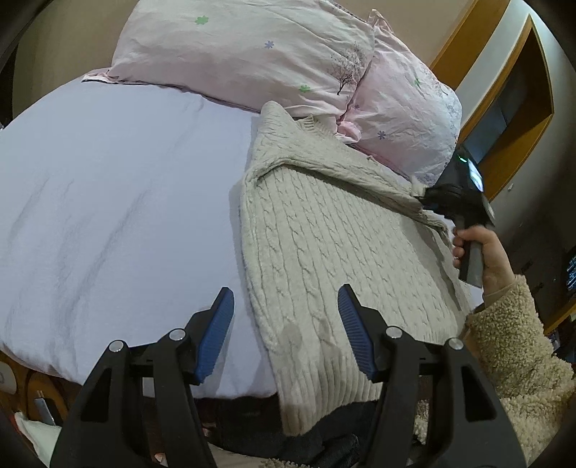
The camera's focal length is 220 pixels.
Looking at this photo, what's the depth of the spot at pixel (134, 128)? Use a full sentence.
The camera depth at the spot at pixel (134, 128) is 0.193 meters.
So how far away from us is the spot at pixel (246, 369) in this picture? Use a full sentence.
From the lens, the spot at pixel (246, 369) is about 0.112 meters away.
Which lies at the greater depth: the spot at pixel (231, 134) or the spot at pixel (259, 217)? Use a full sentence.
Looking at the spot at pixel (231, 134) and the spot at pixel (259, 217), the one further back is the spot at pixel (231, 134).
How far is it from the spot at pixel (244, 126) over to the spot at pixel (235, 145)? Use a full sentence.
The distance from the spot at pixel (244, 126) to the spot at pixel (235, 145) is 0.075 meters.
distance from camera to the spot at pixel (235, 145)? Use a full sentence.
From the viewpoint of this photo, the spot at pixel (235, 145) is 0.257 meters away.
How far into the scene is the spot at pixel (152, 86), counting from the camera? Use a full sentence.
From the viewpoint of this photo, the spot at pixel (152, 86) is 0.270 meters away.
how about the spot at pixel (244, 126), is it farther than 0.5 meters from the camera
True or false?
False.
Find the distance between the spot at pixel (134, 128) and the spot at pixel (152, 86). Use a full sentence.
The spot at pixel (134, 128) and the spot at pixel (152, 86) sit about 0.167 meters from each other.
